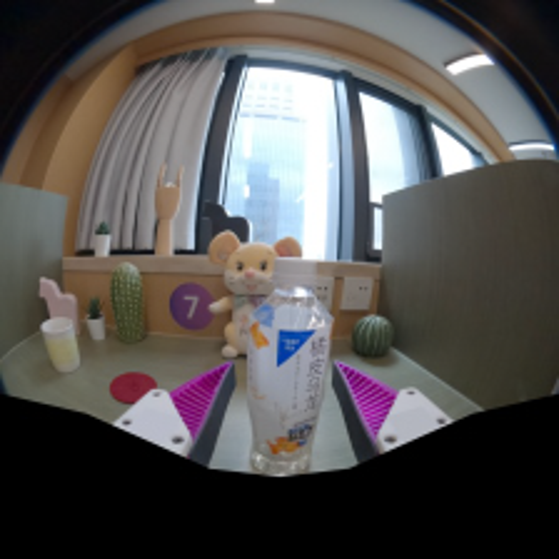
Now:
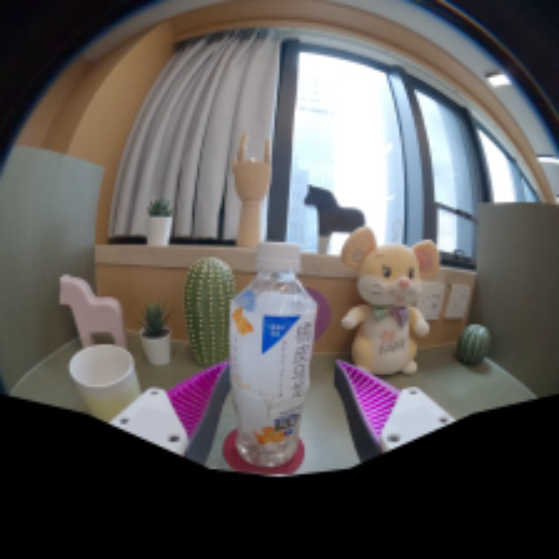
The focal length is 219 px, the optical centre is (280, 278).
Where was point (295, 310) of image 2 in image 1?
moved
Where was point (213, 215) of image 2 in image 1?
[148, 230]
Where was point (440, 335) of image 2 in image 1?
[341, 327]
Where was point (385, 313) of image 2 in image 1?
[243, 300]
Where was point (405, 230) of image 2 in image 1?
[340, 230]
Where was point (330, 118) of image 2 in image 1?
[265, 131]
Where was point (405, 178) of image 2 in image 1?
[340, 182]
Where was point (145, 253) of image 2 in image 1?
[93, 262]
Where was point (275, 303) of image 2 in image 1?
moved
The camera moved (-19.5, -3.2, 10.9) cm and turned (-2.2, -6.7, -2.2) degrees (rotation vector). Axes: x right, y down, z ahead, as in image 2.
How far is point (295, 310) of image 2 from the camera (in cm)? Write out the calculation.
Same point in image 1: it moved, so can't triangulate
Depth by eye ≈ 13.1 cm
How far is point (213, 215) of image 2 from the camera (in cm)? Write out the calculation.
Same point in image 1: (148, 230)
Lens distortion: too large to triangulate
Depth by eye ≈ 65.2 cm
